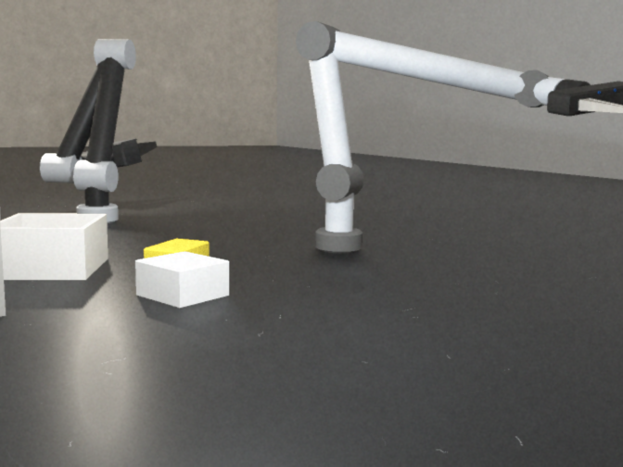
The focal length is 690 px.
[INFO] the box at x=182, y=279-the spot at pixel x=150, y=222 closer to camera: the box at x=182, y=279
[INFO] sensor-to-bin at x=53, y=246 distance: 3.1 ft
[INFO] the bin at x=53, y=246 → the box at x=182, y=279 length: 0.8 ft
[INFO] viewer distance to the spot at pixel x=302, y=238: 4.3 ft
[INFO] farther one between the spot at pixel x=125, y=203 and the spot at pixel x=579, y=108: the spot at pixel x=125, y=203
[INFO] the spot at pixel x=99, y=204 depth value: 4.8 ft
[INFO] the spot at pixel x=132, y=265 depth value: 3.5 ft
